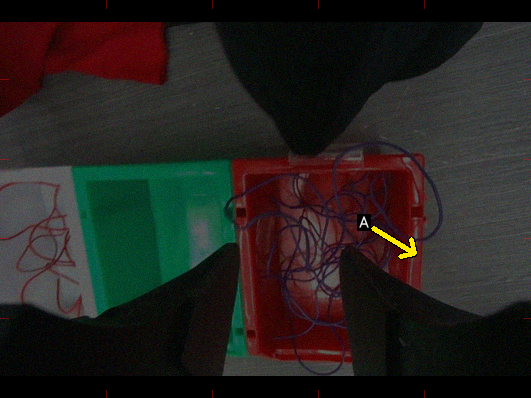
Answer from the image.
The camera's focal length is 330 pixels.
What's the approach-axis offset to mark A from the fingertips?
~0.031 meters

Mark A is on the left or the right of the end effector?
Right

